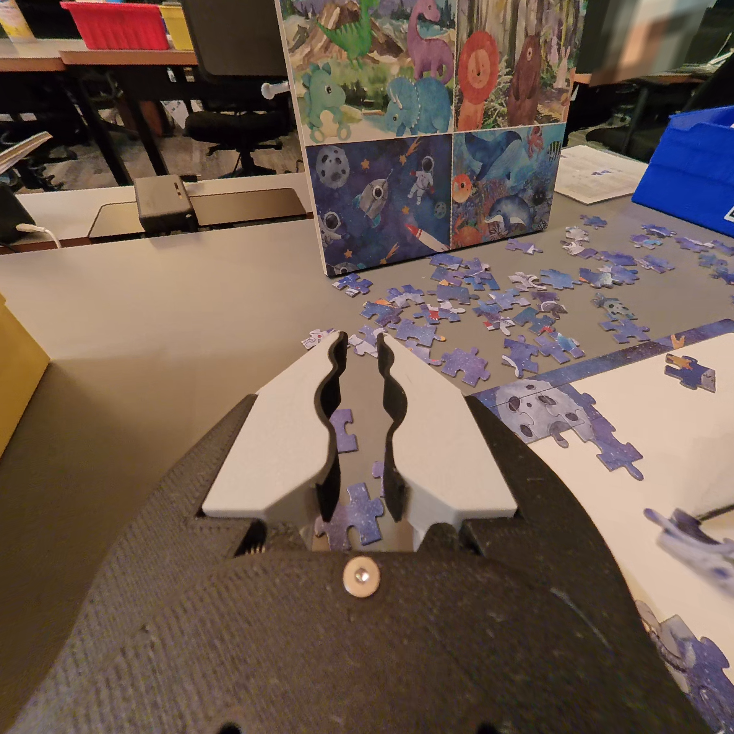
### how far away is the grey bench at x=159, y=302 from the camera in this shot
Roughly is fine. Say it as you would aloud.
twenty-eight centimetres

### Which is farther away in this picture, the spot at x=428, y=504 or the blue bin at x=691, y=174?
the blue bin at x=691, y=174

### depth from camera for the spot at x=15, y=572
Roughly is fine. Say it as you would aloud.
fifteen centimetres

### Not the pixel distance, the real one: how far is the blue bin at x=691, y=174 from the spot at x=657, y=106? Roughly is fine. Say it as you would aloud.
two hundred forty centimetres

### Is the spot at x=55, y=263 nearer the camera than the spot at x=600, y=172 is? True or false?
true

### Need to know the nearer one: the spot at x=731, y=615 or the spot at x=657, y=106.
the spot at x=731, y=615

### the depth at the spot at x=655, y=113? Roughly is fine. Say it as you would aloud.
one hundred ninety-one centimetres

